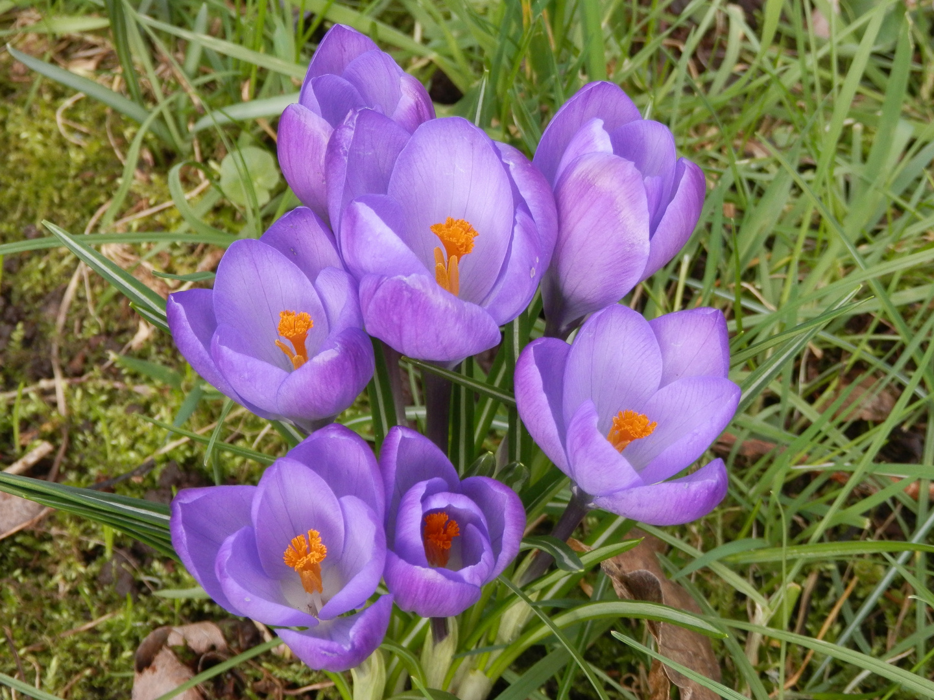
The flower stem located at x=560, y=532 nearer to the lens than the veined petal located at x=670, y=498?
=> no
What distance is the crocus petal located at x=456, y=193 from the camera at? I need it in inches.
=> 11.3
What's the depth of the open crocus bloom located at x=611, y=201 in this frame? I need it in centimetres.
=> 27.5
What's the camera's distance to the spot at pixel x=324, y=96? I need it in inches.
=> 11.4
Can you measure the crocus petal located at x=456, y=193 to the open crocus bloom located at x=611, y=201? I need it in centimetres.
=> 3.6
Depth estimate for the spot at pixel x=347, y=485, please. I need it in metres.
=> 0.271
